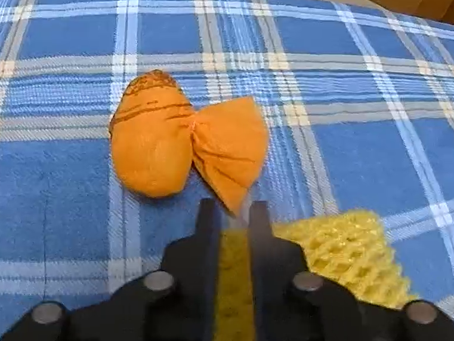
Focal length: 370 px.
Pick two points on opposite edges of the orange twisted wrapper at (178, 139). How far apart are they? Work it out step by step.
True size ≈ 6.2 cm
Endpoints: (111, 120), (262, 164)
Size in the image = √((262 - 111)² + (164 - 120)²) = 157 px
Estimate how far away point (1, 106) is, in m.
0.147
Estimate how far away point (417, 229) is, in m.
0.153
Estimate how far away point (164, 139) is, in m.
0.130
